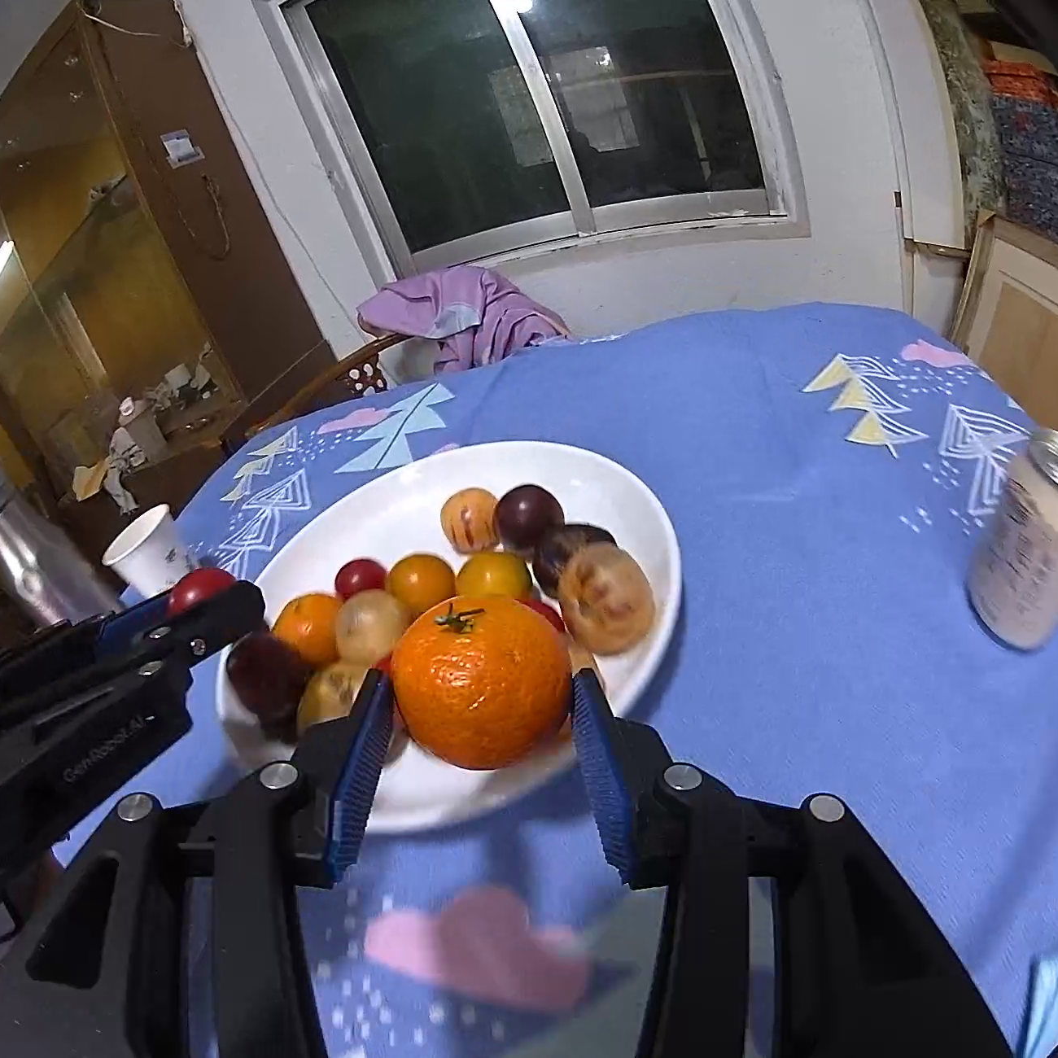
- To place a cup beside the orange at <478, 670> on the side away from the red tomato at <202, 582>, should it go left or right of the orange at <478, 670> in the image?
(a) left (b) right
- b
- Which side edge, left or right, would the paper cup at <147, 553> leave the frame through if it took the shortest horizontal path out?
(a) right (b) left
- b
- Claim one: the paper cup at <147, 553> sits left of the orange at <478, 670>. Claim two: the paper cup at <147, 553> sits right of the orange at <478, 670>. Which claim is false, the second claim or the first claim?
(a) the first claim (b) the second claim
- b
